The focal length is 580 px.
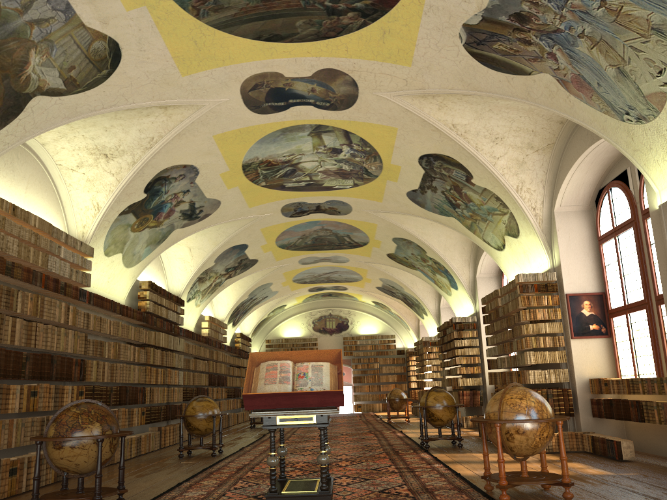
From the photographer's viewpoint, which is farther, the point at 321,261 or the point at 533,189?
the point at 321,261

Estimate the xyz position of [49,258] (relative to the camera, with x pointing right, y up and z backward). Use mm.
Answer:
(-5504, 66, -11205)

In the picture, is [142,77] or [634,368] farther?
[634,368]

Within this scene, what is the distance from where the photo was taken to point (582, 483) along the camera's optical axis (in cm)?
825

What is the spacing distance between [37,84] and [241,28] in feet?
11.1

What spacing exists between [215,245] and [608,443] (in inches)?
551

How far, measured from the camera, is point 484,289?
2081 cm

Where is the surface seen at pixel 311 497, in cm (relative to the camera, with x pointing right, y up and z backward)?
(-27, -289, -707)

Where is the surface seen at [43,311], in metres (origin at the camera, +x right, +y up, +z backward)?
(-5.50, -0.95, -10.97)

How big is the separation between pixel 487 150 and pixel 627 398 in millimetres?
6015

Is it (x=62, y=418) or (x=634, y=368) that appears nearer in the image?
(x=62, y=418)

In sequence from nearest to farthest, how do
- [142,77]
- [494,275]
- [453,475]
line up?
[453,475] < [142,77] < [494,275]

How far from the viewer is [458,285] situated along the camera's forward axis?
21.6m

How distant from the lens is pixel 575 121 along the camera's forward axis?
31.7 ft

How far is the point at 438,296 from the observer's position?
2856cm

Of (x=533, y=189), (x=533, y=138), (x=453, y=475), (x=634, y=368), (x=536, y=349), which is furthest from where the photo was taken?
(x=536, y=349)

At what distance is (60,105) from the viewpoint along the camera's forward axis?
9751mm

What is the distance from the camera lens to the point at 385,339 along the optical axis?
38186mm

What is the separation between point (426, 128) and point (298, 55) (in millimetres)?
3515

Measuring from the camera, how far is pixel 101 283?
1485 cm

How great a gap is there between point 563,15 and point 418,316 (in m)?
24.9

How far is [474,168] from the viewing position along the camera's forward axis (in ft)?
44.1

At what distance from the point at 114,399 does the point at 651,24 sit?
13200mm
